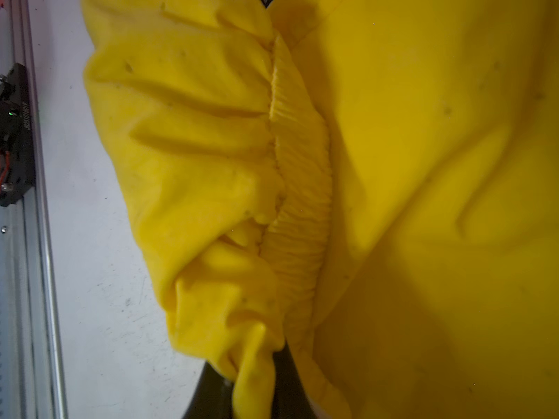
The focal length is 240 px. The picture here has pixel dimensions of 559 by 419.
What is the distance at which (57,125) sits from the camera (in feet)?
0.85

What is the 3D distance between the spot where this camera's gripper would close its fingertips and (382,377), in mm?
64

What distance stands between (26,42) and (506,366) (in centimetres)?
60.0

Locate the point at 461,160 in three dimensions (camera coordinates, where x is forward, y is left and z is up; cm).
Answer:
(10.2, -7.3, 1.8)

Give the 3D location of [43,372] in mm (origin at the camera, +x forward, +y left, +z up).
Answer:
(205, 229, -148)

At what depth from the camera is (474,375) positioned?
105 millimetres

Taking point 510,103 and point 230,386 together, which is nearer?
point 230,386

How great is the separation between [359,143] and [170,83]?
0.268 ft

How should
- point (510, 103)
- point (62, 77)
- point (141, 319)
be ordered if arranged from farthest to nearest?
point (62, 77) > point (141, 319) > point (510, 103)

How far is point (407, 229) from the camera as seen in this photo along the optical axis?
4.36 inches

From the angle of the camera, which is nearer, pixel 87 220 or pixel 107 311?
pixel 107 311

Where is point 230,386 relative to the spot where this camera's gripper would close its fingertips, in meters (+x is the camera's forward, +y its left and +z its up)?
(-0.031, 0.005, 0.005)

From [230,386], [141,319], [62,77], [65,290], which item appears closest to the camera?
[230,386]

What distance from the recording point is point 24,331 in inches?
8.87

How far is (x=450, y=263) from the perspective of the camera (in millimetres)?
108

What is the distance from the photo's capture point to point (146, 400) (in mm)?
161

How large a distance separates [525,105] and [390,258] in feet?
0.24

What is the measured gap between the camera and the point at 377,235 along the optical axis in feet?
0.36

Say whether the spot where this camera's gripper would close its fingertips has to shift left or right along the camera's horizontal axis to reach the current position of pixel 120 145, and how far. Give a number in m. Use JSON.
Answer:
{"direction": "left", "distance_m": 0.042}

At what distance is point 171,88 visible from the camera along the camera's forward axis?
74 mm

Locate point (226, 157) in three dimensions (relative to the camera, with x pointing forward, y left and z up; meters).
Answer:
(0.075, 0.017, 0.016)

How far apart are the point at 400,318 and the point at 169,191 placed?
112mm

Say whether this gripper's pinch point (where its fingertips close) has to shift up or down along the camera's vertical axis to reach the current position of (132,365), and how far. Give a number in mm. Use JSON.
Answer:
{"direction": "down", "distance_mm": 62}

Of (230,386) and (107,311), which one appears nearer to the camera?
(230,386)

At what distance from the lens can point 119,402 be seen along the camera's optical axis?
6.67 inches

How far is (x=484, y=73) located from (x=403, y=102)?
0.091 ft

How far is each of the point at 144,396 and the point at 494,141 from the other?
0.805 feet
